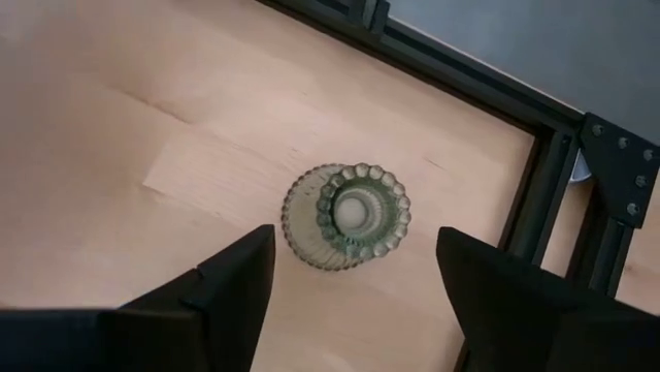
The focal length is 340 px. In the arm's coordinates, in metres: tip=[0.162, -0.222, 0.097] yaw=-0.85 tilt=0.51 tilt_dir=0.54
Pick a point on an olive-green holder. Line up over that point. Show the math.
Olive-green holder: at (347, 215)
Where the gripper would land: (349, 241)
Offset right in the picture ~ -0.001 m
Offset up in the picture ~ 0.010 m
Picture right, in the arm's axes = (cos(yaw), sin(yaw)) = (cos(-0.85), sin(-0.85)) = (0.660, -0.751)
Picture up, in the arm's axes = (-sin(yaw), cos(yaw)) = (0.751, 0.660)
Move = offset right * picture right + offset up * picture up = -0.001 * (0.660, -0.751) + 0.010 * (0.751, 0.660) = (0.007, 0.007) m
New position = tip + move = (0.162, -0.222) + (0.007, 0.007) = (0.169, -0.215) m
Distance to move = sqrt(0.007**2 + 0.007**2) = 0.010 m
Lined up before moving (within 0.02 m)? 0.010 < 0.02, so yes
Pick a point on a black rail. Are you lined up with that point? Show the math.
Black rail: at (536, 207)
Where the gripper would land: (349, 241)
Offset right in the picture ~ 0.141 m
Offset up in the picture ~ 0.021 m
Picture right, in the arm's axes = (cos(yaw), sin(yaw)) = (cos(-0.85), sin(-0.85)) = (0.660, -0.751)
Picture up, in the arm's axes = (-sin(yaw), cos(yaw)) = (0.751, 0.660)
Move = offset right * picture right + offset up * picture up = 0.141 * (0.660, -0.751) + 0.021 * (0.751, 0.660) = (0.109, -0.092) m
New position = tip + move = (0.162, -0.222) + (0.109, -0.092) = (0.271, -0.314) m
Distance to move = sqrt(0.109**2 + (-0.092)**2) = 0.143 m
Lined up (within 0.02 m)? 0.143 >= 0.02, so no
